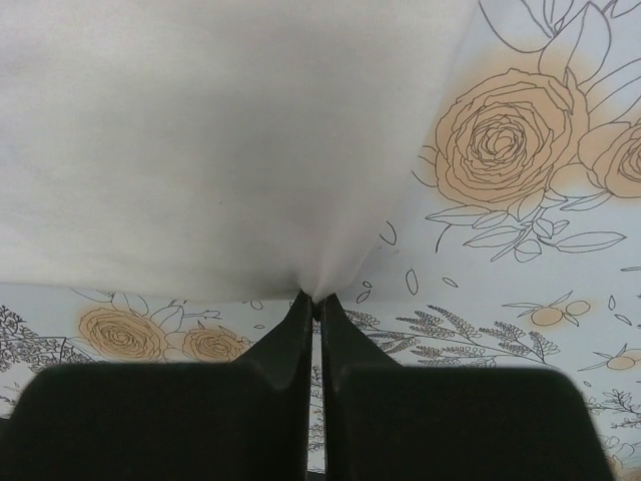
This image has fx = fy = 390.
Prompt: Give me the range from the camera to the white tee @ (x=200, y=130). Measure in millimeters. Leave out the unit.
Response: 110

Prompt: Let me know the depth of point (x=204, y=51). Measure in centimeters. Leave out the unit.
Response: 9.7

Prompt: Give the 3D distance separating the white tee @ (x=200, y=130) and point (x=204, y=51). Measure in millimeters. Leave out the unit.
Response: 21

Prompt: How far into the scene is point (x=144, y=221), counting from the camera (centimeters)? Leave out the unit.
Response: 13.1

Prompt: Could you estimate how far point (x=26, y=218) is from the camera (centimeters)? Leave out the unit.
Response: 13.3

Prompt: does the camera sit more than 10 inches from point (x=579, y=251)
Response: no

